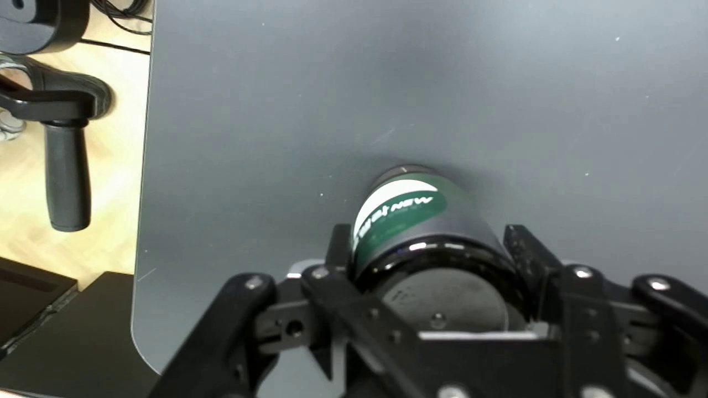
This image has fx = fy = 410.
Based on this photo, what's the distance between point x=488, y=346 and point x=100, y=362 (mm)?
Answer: 1153
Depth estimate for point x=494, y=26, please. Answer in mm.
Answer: 207
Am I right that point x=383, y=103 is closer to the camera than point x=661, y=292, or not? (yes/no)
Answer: No.
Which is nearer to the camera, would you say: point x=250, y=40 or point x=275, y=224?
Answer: point x=250, y=40
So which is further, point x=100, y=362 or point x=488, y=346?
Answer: point x=100, y=362
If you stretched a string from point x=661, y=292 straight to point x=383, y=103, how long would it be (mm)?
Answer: 157
